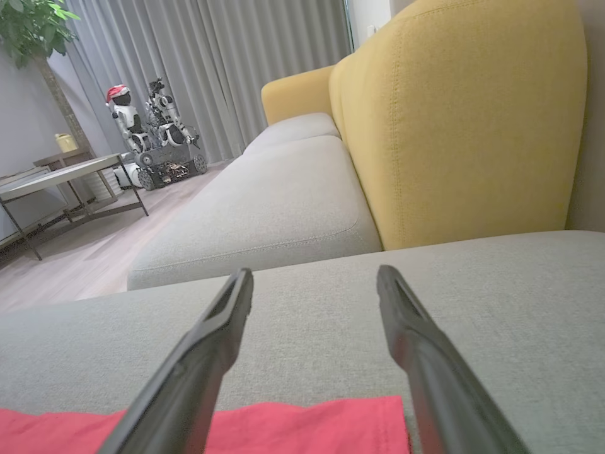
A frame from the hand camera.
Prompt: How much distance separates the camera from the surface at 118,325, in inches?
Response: ~15.6 inches

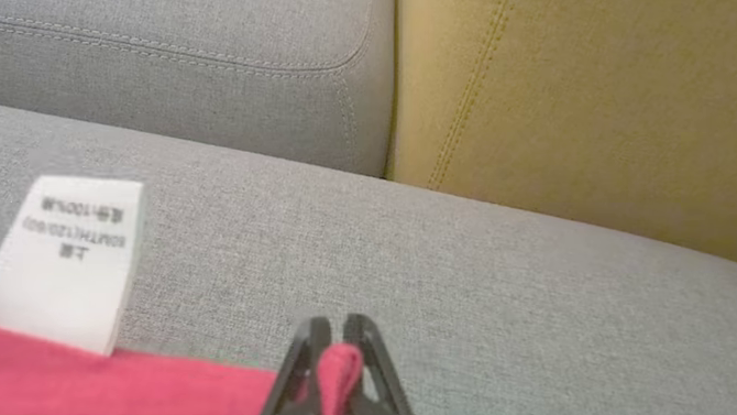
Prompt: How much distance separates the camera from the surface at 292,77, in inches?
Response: ~16.1 inches

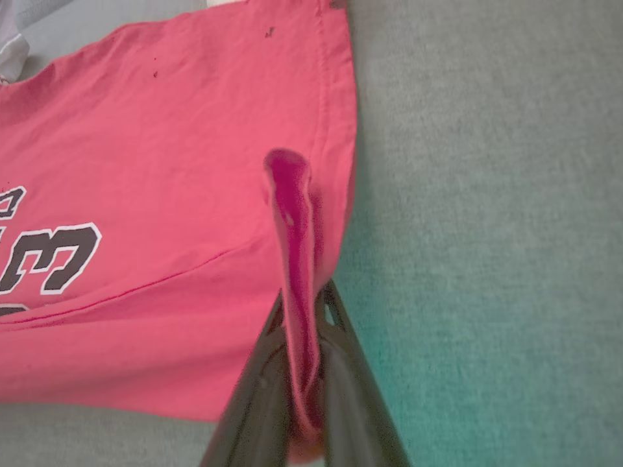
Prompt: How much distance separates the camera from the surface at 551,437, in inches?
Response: ~4.0 inches

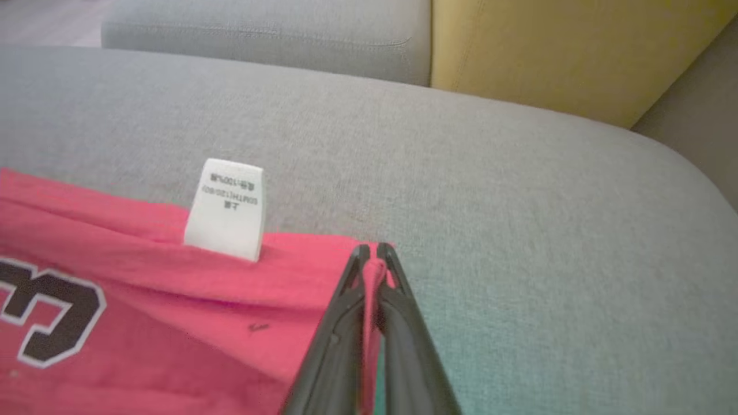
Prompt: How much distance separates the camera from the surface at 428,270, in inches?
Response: ~6.5 inches

